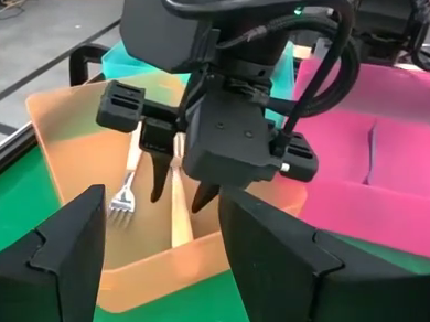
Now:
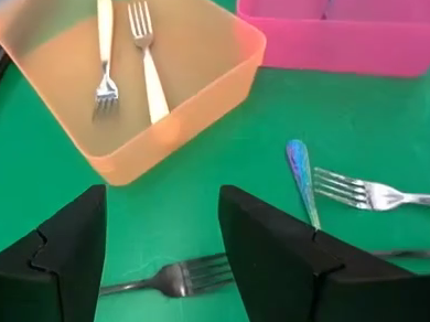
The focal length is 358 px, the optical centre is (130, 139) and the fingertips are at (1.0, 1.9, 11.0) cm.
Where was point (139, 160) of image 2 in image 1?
[147, 286]
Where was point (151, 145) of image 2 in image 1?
[166, 270]
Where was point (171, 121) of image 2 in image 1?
[193, 251]
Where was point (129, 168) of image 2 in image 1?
[131, 292]
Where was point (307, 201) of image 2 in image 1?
out of view
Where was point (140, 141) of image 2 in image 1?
[156, 262]
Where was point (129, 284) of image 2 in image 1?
out of view
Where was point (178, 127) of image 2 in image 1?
[198, 260]
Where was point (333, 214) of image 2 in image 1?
out of view
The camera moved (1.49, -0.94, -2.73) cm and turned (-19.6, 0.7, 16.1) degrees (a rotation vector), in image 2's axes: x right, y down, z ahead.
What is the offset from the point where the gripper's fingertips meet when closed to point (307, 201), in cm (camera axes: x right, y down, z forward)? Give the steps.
In image 1: out of view, so can't triangulate
Depth by eye ≈ 28.5 cm
Right of the camera = (x - centre x) * depth / focal length = (307 - 130) * 28.5 / 358 = 14.1 cm
Down from the camera = (y - centre y) * depth / focal length = (201 - 139) * 28.5 / 358 = 4.9 cm
From the fingertips = (right, down, depth) - fingertips = (14.1, 4.9, 28.5) - (1.0, 1.9, 11.0) = (13.1, 3.0, 17.5) cm
Between the fingers? no
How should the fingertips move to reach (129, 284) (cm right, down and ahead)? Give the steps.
In image 1: out of view, so can't triangulate
Depth by eye ≈ 27.4 cm
Right of the camera = (x - centre x) * depth / focal length = (129 - 130) * 27.4 / 358 = -0.1 cm
Down from the camera = (y - centre y) * depth / focal length = (284 - 139) * 27.4 / 358 = 11.1 cm
From the fingertips = (right, down, depth) - fingertips = (-0.1, 11.1, 27.4) - (1.0, 1.9, 11.0) = (-1.1, 9.2, 16.4) cm
Between the fingers? no
